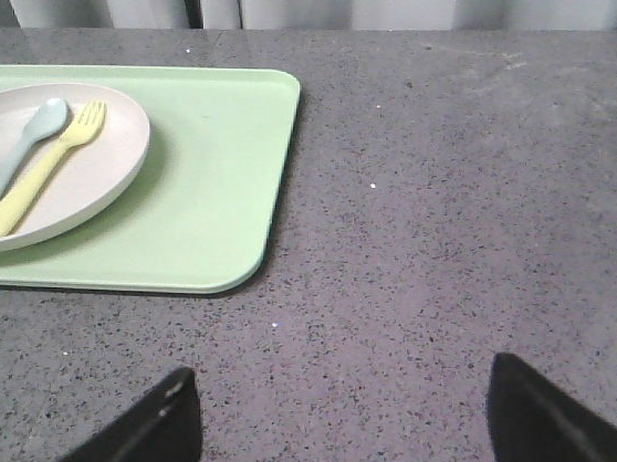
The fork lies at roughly 47 cm from the camera.
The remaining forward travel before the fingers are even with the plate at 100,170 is 33 cm.
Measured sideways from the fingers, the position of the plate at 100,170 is 19 cm left.
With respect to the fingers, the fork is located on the left.
